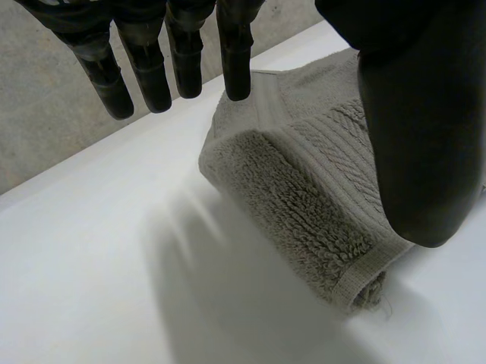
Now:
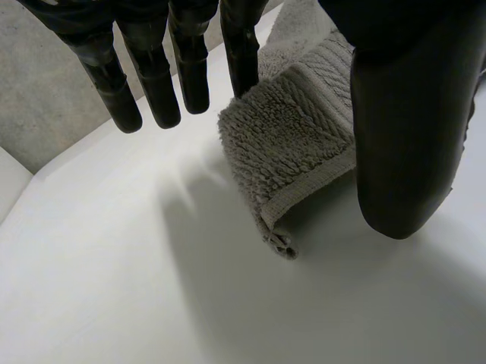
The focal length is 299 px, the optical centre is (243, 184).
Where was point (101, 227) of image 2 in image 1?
[34, 282]
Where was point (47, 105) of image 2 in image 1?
[0, 143]
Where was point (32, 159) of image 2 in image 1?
out of view
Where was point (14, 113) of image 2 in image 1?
out of view
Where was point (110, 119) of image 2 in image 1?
[65, 160]
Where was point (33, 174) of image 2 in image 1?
out of view
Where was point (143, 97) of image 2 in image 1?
[100, 141]
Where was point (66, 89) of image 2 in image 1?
[22, 129]
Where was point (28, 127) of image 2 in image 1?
out of view
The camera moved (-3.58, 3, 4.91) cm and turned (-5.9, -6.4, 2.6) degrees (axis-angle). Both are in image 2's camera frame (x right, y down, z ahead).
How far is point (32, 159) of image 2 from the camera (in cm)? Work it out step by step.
Same point in image 1: out of view, so can't triangulate
Depth by eye ≈ 58.6 cm
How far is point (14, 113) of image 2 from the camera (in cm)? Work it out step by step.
Same point in image 1: out of view, so can't triangulate
Depth by eye ≈ 54.7 cm
